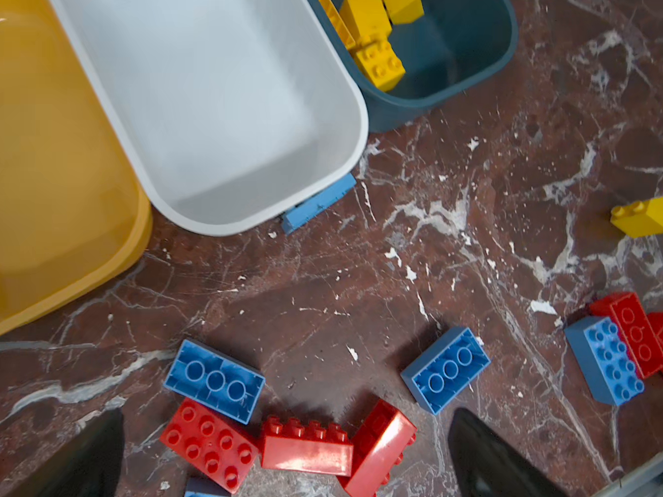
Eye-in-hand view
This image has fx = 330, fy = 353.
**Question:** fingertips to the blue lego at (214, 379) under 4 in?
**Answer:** No.

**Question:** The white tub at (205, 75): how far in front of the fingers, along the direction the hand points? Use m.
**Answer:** 0.258 m.

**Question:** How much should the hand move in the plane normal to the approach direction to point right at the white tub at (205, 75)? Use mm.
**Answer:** Left: 67 mm; up: 79 mm.

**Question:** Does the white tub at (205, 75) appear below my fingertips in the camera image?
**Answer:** No.

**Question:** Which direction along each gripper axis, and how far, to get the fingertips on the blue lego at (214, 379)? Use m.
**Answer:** Left: 0.049 m; down: 0.103 m; forward: 0.111 m.

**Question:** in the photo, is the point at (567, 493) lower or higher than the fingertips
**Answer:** Lower.

